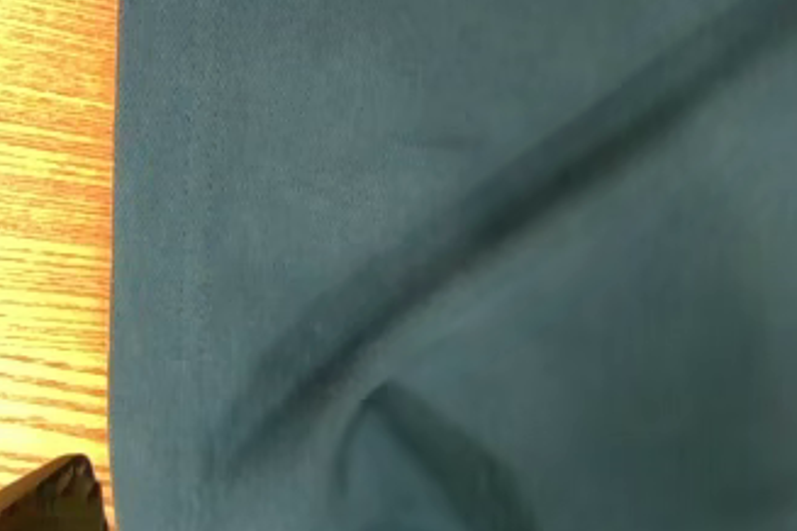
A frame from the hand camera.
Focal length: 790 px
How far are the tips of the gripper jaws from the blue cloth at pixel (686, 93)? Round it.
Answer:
16 centimeters
